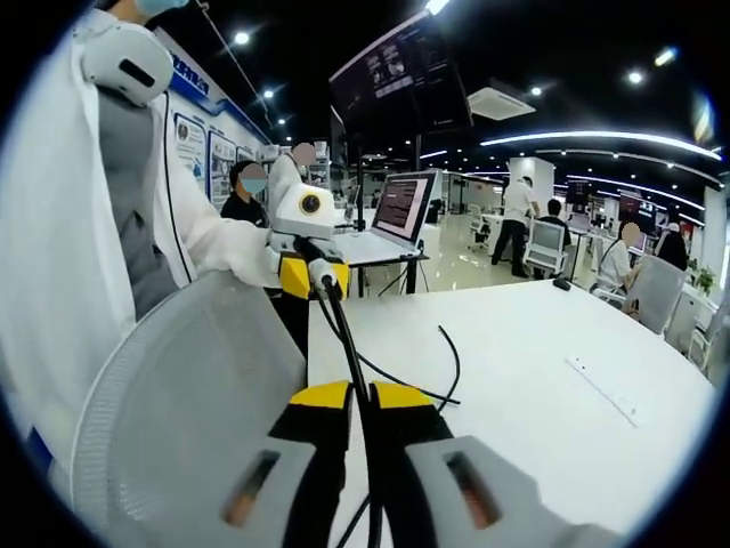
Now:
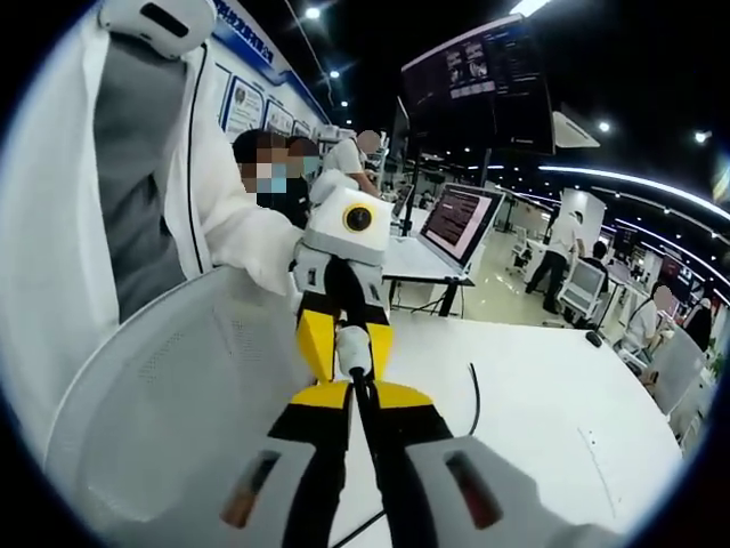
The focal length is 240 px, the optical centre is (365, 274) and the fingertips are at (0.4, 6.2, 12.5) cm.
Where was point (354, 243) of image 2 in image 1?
[310, 224]
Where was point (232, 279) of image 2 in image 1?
[220, 281]
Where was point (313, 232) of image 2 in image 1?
[279, 220]
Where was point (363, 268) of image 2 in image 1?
[321, 242]
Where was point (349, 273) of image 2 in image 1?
[311, 246]
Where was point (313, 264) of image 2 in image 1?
[283, 241]
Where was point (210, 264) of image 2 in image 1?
[197, 274]
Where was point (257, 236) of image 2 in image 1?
[234, 240]
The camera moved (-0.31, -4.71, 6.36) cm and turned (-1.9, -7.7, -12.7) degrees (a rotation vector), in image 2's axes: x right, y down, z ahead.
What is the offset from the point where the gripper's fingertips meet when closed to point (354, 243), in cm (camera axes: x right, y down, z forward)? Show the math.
In image 1: (310, 224)
Lens distortion: small
With the camera's turn undone = (310, 224) rotated by (1.9, 7.7, 12.7) degrees = (356, 209)
Parallax in y = 209 - 243 = -34 px
Pixels from centre = 209 - 274 = -65 px
Depth = (focal length * move down - pixels from centre * move ahead) / parallax = (240 * (-4.71) - (-65) * 6.36) / (-34) = (-1130.4 - (-413.4)) / (-34) = -717 / (-34) = 21.1 cm
Right of the camera = (x - centre x) * depth / focal length = (354 - 365) * 21.1 / 240 = -1.0 cm
Down from the camera = (y - centre y) * depth / focal length = (243 - 274) * 21.1 / 240 = -2.7 cm
Offset = (right, down, depth) - fingertips = (-1.0, -2.7, 21.1) - (0.4, 6.2, 12.5) = (-1.4, -8.9, 8.6) cm
Between the fingers? no
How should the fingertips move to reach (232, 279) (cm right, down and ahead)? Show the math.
In image 1: (220, 281)
Lens distortion: too large to triangulate
Depth: about 26.2 cm
Right of the camera: about -16.4 cm
Down from the camera: about 0.5 cm
Offset = (right, down, depth) - fingertips = (-16.4, 0.5, 26.2) - (0.4, 6.2, 12.5) = (-16.8, -5.7, 13.7) cm
Between the fingers? no
